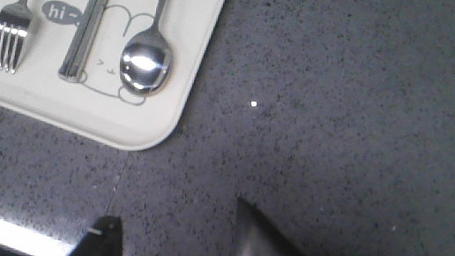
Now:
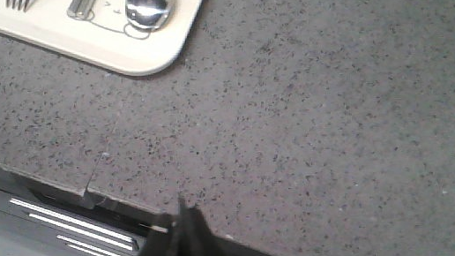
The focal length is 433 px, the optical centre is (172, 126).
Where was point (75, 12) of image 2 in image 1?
[66, 75]
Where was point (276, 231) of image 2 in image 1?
out of view
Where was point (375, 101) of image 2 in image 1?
[377, 176]
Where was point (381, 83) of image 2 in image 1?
[385, 154]
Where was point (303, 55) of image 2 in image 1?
[306, 121]
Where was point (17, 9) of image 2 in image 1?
[5, 69]
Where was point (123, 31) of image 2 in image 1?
[117, 95]
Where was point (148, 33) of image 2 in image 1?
[144, 98]
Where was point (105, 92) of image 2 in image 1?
[100, 165]
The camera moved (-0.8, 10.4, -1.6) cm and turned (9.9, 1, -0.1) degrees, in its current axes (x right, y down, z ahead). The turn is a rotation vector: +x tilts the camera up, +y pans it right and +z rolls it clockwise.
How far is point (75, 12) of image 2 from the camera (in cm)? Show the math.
Match in image 1: (66, 75)
Lens distortion: small
Without the rotation = (66, 75) rotated by (-9.9, -1, 0.1) degrees = (59, 150)
Parallax in y = 150 - 12 = 138 px
Pixels from centre = 150 - 126 = 24 px
Depth = (focal length × move down - pixels from centre × move ahead) / parallax = (433 × 10.4 - 24 × (-1.6)) / 138 = (4503.2 - (-38.4)) / 138 = 4541.6 / 138 = 32.9 cm
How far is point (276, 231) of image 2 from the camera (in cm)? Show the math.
Match in image 1: out of view, so can't triangulate
Estimated depth ≈ 27.1 cm
